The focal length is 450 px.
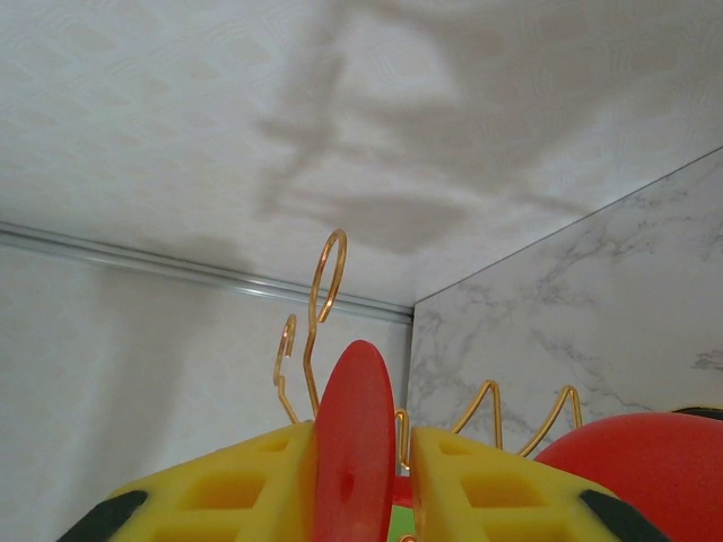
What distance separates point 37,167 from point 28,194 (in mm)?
116

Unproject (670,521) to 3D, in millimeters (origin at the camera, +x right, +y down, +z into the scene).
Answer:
(83, 66, 119)

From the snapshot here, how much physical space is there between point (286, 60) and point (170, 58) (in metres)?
0.085

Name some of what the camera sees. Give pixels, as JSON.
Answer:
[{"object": "red wine glass", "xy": [356, 395]}]

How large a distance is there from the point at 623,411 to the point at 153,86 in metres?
0.478

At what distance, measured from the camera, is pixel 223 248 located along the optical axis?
2.357 feet

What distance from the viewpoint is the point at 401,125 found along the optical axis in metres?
0.366

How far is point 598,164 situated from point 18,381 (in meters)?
0.869

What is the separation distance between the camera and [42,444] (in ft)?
2.282

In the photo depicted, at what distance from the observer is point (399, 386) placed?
36.16 inches

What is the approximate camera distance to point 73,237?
75.8 centimetres

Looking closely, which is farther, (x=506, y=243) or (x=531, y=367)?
(x=506, y=243)

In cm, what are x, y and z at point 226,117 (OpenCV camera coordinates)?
(-11.5, -13.3, 37.7)

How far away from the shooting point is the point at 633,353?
0.390 metres

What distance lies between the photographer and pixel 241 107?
0.362 metres

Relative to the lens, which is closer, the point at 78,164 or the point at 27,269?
the point at 78,164

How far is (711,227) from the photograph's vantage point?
346 mm

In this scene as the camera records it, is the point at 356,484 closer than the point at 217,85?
Yes
